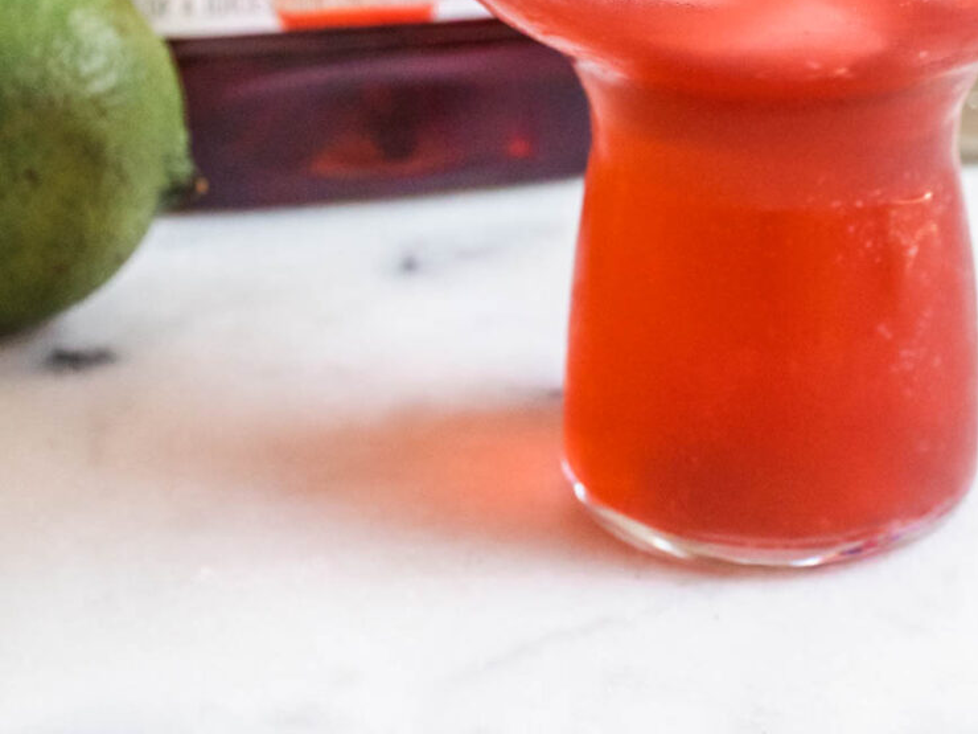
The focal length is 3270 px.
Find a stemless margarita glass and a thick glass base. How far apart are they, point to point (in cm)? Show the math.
Stemless margarita glass: at (780, 77), depth ≈ 41.4 cm
Thick glass base: at (752, 549), depth ≈ 43.6 cm
Offset across the image ≈ 6.3 cm
Depth offset = 43.6 − 41.4 = 2.2 cm
Straight-line distance = √(offset across the image² + depth offset²) = √(6.3² + 2.2²) = 6.7 cm
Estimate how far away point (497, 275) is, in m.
0.52
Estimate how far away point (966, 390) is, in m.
0.45
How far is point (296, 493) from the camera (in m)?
0.45
